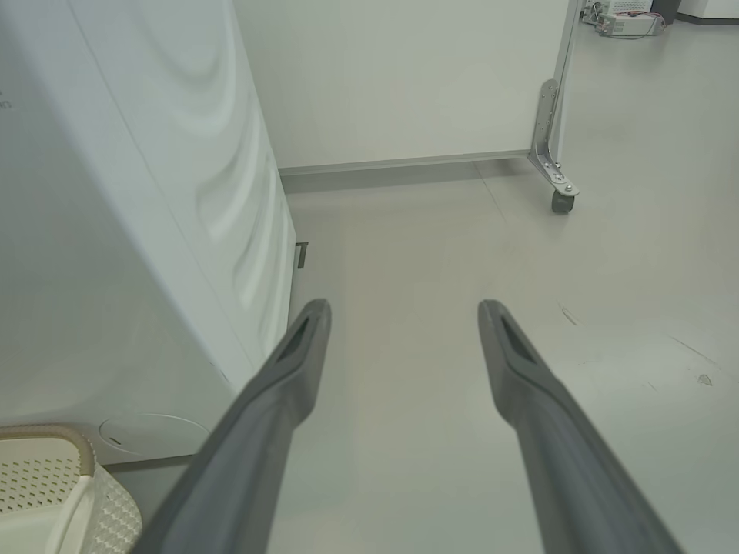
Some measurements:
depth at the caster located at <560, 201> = 0.80 meters.
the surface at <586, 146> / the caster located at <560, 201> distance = 0.42 meters.
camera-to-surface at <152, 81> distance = 0.30 meters.
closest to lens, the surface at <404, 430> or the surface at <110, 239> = The surface at <110, 239>.
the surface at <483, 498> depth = 0.40 meters.
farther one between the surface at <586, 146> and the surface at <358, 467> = The surface at <586, 146>.
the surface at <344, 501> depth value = 0.42 meters.
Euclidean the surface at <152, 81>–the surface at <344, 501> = 0.44 meters.
